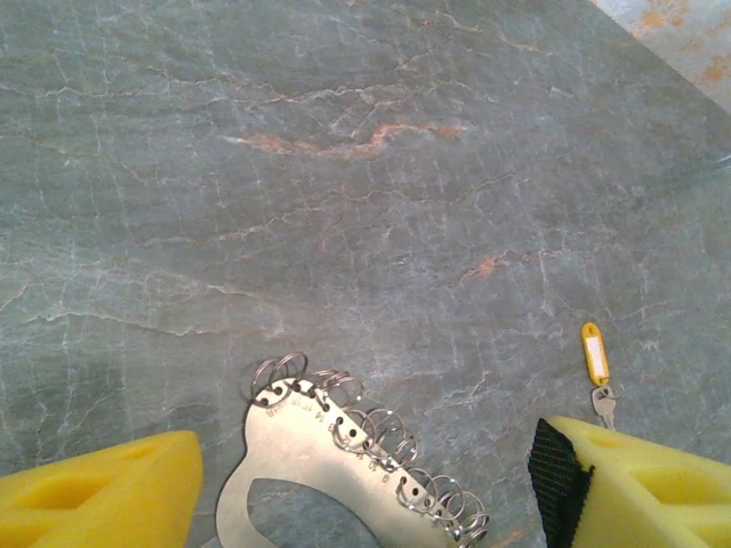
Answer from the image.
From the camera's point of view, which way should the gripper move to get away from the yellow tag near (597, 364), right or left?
Left.
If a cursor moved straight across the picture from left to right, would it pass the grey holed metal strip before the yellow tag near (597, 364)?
Yes.
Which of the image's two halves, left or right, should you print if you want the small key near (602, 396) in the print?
Right.
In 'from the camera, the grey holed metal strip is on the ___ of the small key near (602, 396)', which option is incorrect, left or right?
Right.
